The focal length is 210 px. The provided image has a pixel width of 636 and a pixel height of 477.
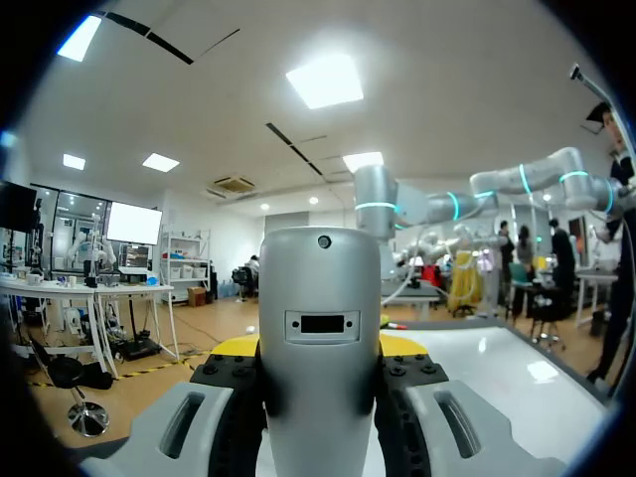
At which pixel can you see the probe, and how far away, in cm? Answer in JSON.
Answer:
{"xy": [320, 329], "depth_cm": 7.1}

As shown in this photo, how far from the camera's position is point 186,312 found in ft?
10.130

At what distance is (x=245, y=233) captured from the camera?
5.643 metres

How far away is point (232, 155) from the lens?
284.7cm

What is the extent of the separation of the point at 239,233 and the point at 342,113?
437.7 centimetres

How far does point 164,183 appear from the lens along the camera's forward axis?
3.405 meters

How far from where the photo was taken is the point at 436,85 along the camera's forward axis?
1399 millimetres

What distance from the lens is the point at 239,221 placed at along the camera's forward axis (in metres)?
5.473

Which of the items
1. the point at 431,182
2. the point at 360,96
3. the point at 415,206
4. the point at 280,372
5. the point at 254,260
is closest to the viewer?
the point at 280,372

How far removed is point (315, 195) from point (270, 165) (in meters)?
1.506

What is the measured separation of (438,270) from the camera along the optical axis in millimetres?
3684

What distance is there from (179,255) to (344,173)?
3753 millimetres

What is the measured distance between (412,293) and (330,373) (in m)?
1.702

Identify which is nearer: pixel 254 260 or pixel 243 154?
pixel 243 154

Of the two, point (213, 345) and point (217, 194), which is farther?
point (217, 194)

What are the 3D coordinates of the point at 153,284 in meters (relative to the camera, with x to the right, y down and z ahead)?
(-1.492, 0.341, 1.390)

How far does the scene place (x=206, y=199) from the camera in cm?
460.6

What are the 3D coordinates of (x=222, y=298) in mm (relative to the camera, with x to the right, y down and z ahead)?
(-2485, 1299, 4666)
